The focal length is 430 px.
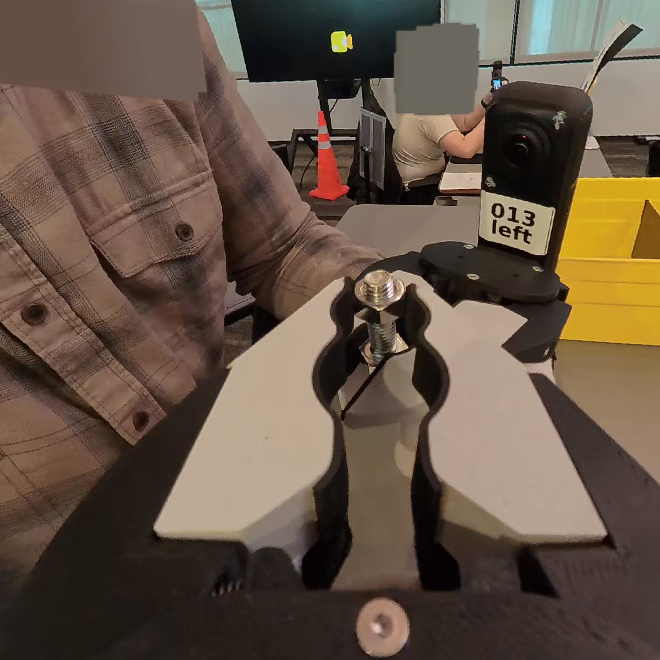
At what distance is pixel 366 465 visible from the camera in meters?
0.34

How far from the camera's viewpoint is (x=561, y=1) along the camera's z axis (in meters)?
3.91

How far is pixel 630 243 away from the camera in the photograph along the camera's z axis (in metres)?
0.51

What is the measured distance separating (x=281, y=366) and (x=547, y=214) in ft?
0.55

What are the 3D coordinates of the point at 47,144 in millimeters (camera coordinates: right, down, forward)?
(-162, -109, 276)

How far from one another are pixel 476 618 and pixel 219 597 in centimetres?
3.1

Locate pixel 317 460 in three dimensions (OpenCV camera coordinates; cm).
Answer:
(-0.2, 2.2, 7.5)

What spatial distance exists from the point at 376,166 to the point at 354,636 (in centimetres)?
207.8

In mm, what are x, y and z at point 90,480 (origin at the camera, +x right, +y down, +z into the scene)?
(-151, 97, 302)

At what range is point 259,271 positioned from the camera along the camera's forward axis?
17.87 inches

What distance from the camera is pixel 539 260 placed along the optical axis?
0.22m

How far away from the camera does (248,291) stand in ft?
1.57

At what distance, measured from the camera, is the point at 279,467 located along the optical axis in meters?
0.07

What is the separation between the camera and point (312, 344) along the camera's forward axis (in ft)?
0.34

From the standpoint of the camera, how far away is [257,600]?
2.10 inches
